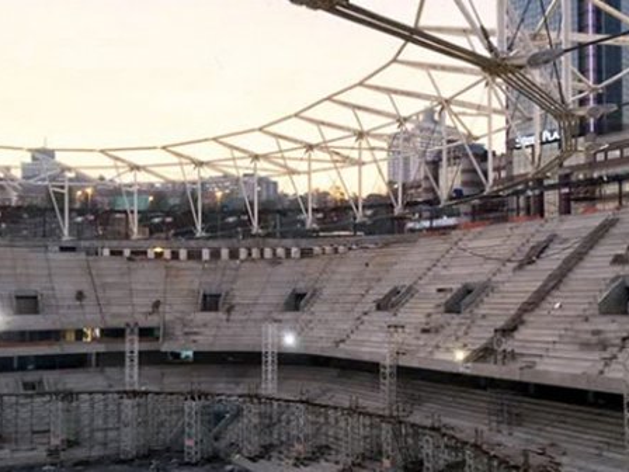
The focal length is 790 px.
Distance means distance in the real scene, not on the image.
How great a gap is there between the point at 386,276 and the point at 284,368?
827 cm

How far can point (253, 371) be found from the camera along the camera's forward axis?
4904 centimetres

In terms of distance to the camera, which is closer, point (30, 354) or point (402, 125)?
point (402, 125)

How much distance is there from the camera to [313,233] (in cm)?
6263

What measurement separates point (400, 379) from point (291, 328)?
1017 cm

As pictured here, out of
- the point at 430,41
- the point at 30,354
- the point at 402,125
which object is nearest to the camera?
the point at 430,41

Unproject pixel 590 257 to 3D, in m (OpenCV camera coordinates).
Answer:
(12.79, 1.01, 36.04)

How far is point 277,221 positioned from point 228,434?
2641cm

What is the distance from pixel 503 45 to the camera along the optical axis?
18515 millimetres

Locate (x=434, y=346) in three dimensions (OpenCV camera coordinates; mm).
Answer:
(5368, 4929, 35070)

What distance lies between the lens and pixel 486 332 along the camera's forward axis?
3363cm

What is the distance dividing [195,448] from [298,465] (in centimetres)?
617

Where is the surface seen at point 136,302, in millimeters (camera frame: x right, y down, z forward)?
(-11551, 4345, 51998)

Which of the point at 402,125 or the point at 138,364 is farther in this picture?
the point at 138,364

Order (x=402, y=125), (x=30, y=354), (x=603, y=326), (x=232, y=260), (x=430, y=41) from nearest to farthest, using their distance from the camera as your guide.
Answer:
(x=430, y=41), (x=603, y=326), (x=402, y=125), (x=30, y=354), (x=232, y=260)

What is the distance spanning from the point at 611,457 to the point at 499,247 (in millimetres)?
19198

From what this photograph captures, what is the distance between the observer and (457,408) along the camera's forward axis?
110 feet

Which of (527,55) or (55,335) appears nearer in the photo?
(527,55)

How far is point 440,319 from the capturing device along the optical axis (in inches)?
1482

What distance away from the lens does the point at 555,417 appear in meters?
28.7

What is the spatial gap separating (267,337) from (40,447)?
1268 centimetres

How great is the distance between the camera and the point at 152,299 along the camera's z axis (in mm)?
52551

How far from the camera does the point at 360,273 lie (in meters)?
49.8
